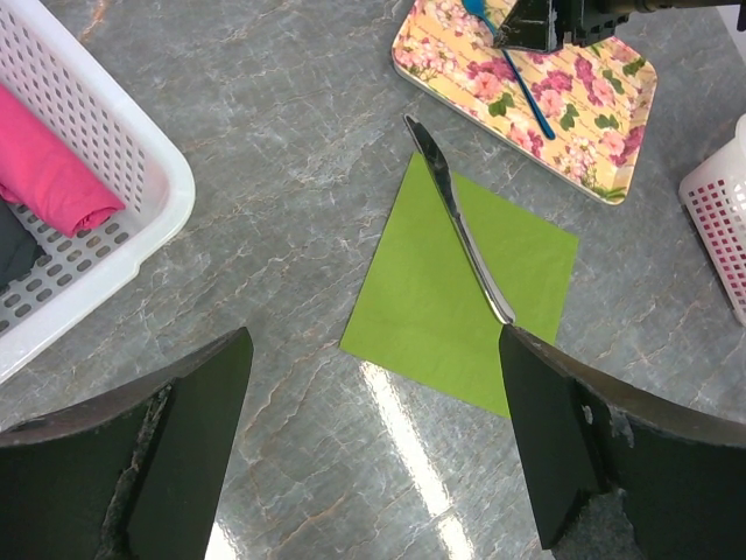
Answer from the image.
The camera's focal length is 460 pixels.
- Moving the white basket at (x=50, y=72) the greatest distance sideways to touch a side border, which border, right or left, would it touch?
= right
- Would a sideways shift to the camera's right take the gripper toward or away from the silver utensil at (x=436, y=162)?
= toward
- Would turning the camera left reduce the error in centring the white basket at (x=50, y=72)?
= yes
